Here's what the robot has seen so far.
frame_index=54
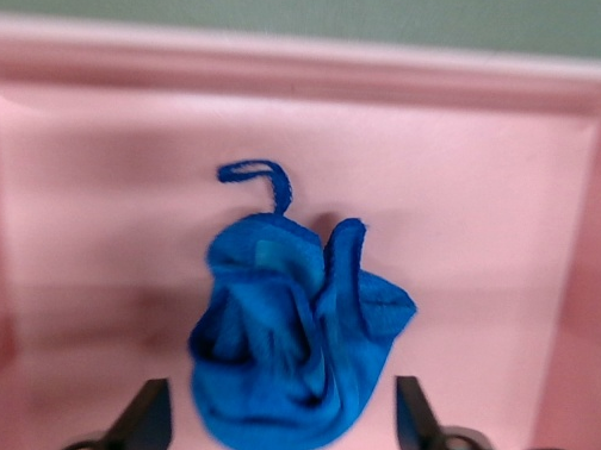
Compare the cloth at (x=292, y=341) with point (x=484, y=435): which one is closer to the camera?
The cloth at (x=292, y=341) is in front.

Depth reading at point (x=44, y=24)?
It's roughly 0.202 meters from the lens.

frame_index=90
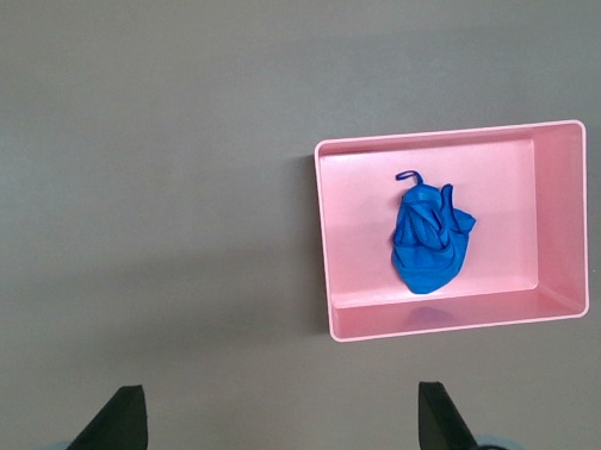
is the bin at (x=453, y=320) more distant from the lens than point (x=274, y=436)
No

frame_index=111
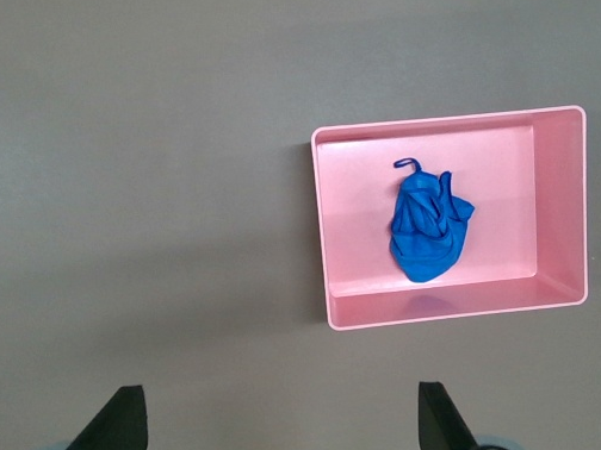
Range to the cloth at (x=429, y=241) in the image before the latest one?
0.607 meters, roughly.

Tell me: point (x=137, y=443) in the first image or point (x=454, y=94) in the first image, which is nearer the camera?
Point (x=137, y=443) in the first image is the nearer one.

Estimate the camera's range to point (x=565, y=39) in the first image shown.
Its depth is about 0.223 meters.

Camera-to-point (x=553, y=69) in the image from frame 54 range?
Point (x=553, y=69) in the image from frame 54 sits about 0.228 meters away.

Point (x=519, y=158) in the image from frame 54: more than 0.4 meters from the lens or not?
No

